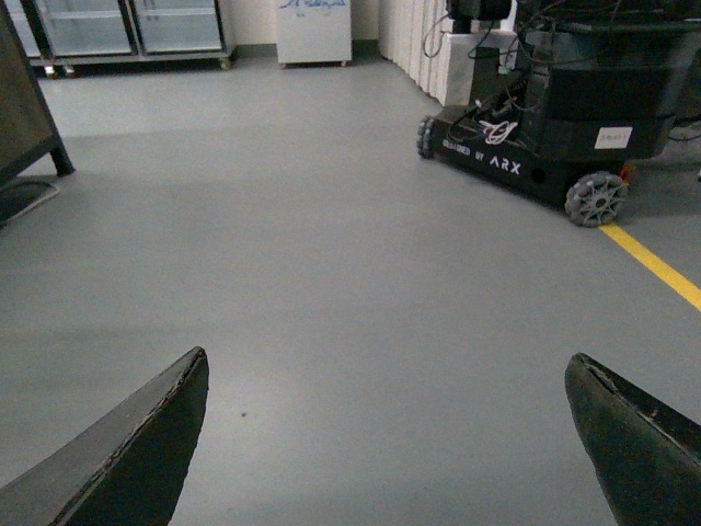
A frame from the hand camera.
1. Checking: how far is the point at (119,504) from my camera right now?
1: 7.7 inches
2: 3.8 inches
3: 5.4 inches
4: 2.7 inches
4: 2.7 inches
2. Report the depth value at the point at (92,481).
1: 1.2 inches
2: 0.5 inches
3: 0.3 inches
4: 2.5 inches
4: 2.5 inches
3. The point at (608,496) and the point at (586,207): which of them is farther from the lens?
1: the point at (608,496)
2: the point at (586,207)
2: the point at (586,207)
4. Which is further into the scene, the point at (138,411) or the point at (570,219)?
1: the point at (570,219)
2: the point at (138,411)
1: the point at (570,219)
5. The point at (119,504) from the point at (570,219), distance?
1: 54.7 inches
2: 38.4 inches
1: 54.7 inches
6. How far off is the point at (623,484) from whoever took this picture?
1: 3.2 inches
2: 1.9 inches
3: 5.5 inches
1: 3.2 inches
